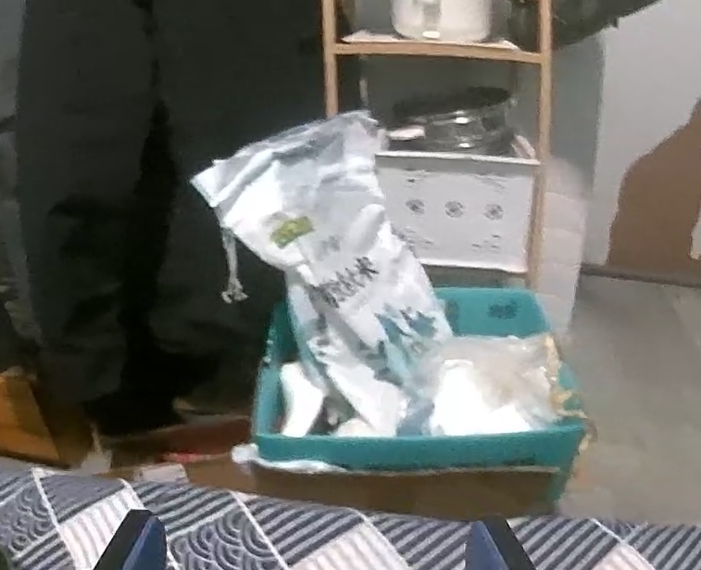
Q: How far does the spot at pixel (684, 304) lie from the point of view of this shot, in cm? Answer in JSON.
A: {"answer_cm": 148.9}
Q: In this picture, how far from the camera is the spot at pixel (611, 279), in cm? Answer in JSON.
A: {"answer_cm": 162.0}
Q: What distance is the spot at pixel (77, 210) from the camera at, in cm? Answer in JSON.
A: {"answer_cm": 56.8}
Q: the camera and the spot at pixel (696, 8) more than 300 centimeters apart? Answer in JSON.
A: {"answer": false}
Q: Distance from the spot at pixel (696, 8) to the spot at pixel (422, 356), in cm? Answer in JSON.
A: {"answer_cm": 137.0}
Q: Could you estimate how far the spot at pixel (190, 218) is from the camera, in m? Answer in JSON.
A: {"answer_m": 0.663}
